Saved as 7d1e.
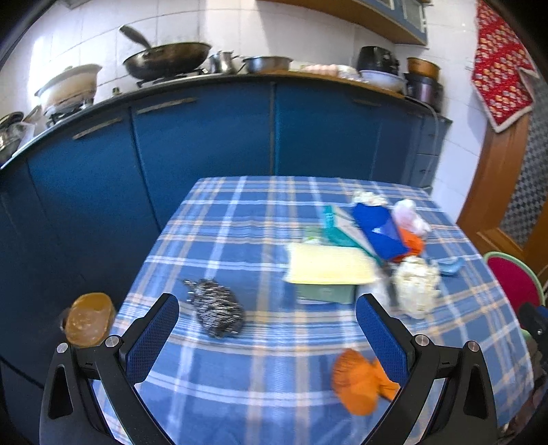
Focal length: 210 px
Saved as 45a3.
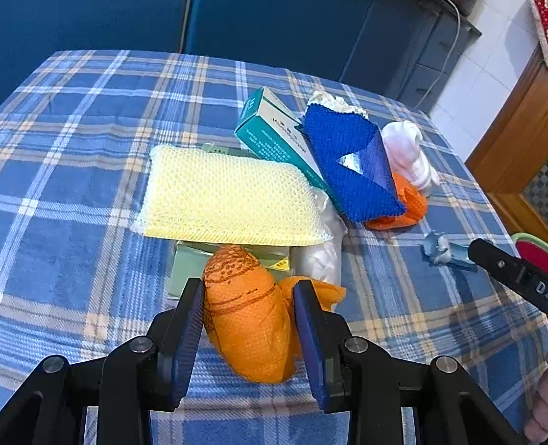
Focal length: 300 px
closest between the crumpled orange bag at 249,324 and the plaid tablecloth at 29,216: the crumpled orange bag
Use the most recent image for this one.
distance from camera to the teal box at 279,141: 16.3 cm
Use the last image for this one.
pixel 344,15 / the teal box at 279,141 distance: 65.2 cm
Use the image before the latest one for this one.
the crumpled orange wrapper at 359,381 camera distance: 12.1 cm
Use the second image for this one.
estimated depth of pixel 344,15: 59.6 cm
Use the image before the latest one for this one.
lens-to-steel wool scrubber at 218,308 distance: 16.7 cm
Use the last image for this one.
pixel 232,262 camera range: 11.9 cm
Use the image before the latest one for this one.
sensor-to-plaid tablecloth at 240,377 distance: 15.1 cm
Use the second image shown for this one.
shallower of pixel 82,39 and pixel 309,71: pixel 82,39
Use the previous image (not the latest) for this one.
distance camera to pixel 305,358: 16.3 cm
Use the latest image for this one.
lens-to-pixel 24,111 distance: 19.6 cm
